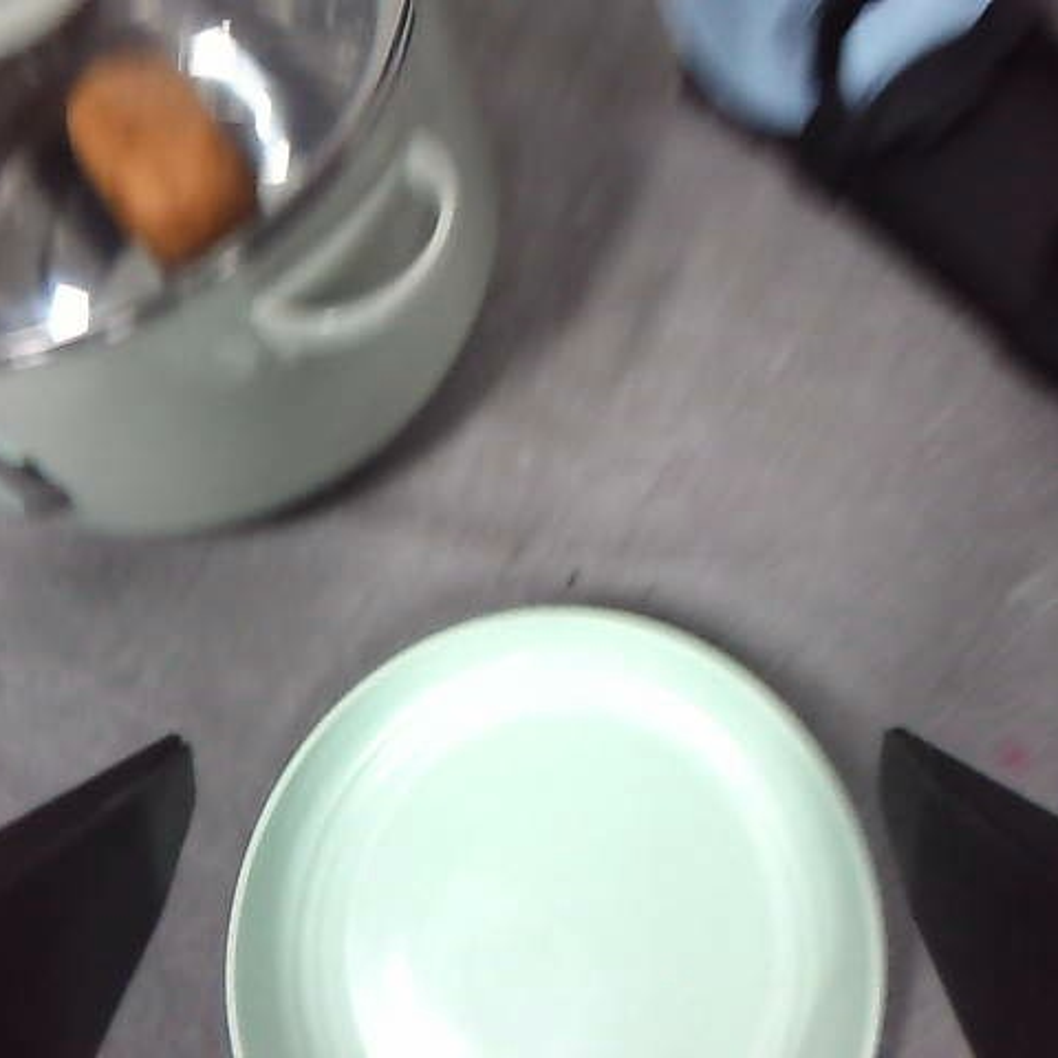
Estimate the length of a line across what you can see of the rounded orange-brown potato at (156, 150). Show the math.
True span ≈ 4.9 cm
Opposite edges: (99, 193), (208, 113)
Span in the image = √((208 − 99)² + (193 − 113)²) = 135 px
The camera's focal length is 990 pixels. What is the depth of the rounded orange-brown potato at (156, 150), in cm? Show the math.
Depth = focal length × true span / span in the image = 990 × 4.9 / 135 = 35.9 cm
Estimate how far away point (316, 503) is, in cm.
39.9
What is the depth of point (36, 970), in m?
0.084
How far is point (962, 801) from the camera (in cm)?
10.3
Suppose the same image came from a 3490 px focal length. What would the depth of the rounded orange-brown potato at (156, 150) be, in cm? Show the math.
Depth = focal length × true span / span in the image = 3490 × 4.9 / 135 = 126.7 cm
